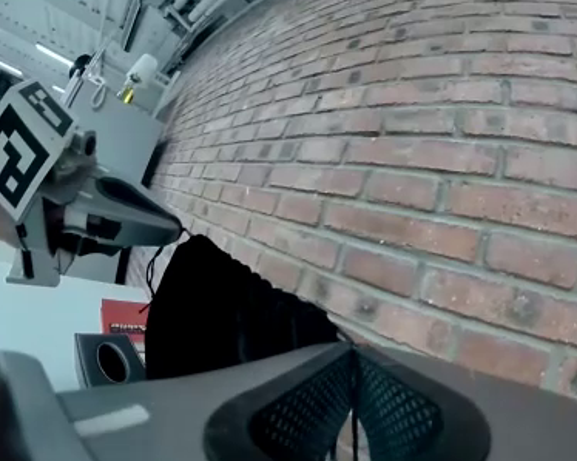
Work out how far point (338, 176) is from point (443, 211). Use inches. Approximately 7.1 in.
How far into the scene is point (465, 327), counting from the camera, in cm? Approximately 19.6 cm.
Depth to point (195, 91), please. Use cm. Approximately 126.4 cm.
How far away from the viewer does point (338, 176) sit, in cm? Approximately 37.3 cm.
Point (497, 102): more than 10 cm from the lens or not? Yes.
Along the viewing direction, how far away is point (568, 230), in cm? Approximately 13.3 cm.
